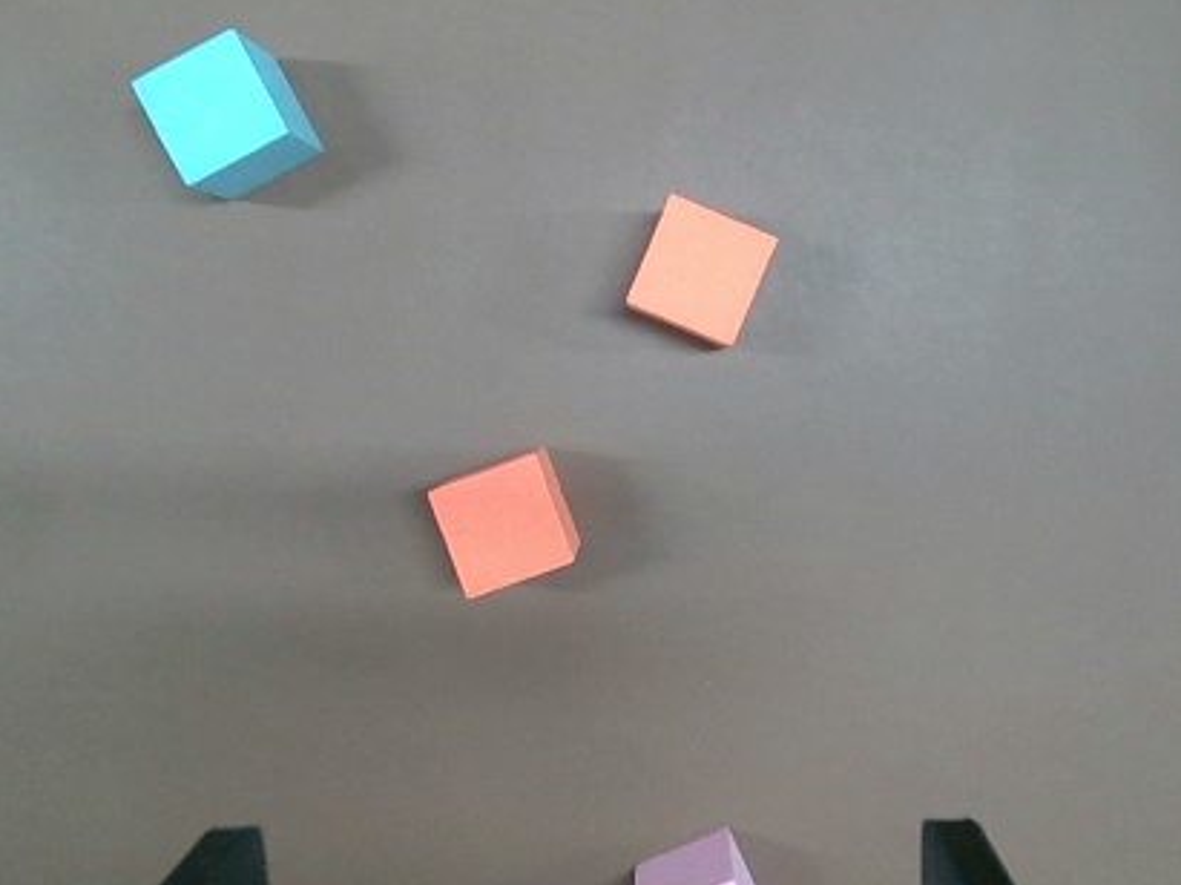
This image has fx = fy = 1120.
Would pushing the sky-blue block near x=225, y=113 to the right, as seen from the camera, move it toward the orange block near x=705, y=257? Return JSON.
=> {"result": "yes"}
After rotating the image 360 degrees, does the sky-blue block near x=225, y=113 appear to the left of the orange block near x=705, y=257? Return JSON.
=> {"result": "yes"}
